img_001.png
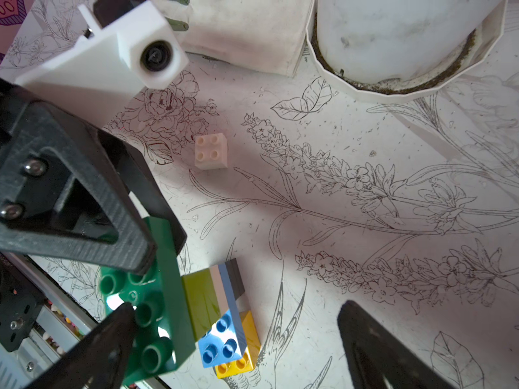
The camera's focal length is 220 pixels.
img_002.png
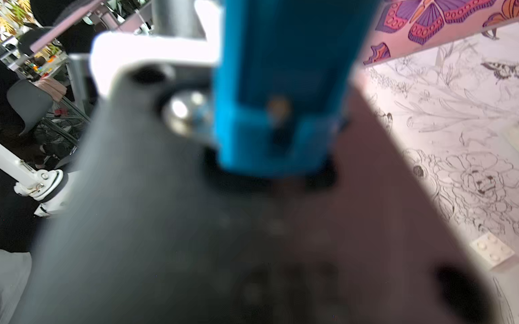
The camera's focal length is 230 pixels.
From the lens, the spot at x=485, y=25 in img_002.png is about 23.4 inches away.
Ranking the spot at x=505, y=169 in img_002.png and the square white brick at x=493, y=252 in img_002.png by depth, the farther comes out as the spot at x=505, y=169 in img_002.png.
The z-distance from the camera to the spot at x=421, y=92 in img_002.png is 19.9 inches.
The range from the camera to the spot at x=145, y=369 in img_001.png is 3.4 inches.
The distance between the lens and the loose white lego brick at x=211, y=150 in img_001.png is 9.1 inches.
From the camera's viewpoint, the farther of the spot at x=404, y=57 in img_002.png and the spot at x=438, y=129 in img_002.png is the spot at x=404, y=57 in img_002.png.
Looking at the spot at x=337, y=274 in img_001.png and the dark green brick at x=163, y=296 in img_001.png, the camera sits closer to the dark green brick at x=163, y=296 in img_001.png.
